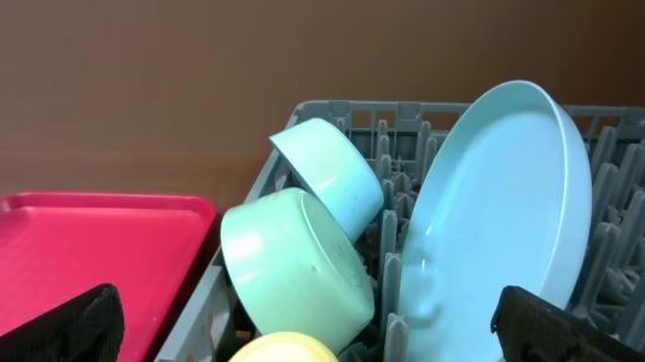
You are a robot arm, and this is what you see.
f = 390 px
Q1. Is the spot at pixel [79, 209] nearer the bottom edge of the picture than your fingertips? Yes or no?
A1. No.

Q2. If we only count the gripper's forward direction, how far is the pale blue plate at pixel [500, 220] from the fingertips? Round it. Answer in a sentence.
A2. Counting only the direction the gripper points, the pale blue plate at pixel [500, 220] is ahead of the jaw tips by 6 in.

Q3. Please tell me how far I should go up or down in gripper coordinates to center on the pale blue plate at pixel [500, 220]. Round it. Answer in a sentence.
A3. For the arm to point straight at the pale blue plate at pixel [500, 220], its up/down shift in the gripper's frame is 3 in down.

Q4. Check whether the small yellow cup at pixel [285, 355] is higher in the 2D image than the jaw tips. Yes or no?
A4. No.

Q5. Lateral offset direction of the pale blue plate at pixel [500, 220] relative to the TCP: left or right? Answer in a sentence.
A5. Compared with the jaws, the pale blue plate at pixel [500, 220] is off to the right.

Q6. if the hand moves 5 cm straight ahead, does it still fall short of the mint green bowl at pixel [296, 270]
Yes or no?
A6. Yes

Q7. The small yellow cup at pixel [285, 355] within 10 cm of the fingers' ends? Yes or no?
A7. Yes

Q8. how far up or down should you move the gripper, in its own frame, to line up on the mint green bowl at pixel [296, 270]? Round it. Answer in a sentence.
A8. The gripper's vertical error to the mint green bowl at pixel [296, 270], expressed in its own frame, is 3 in down.

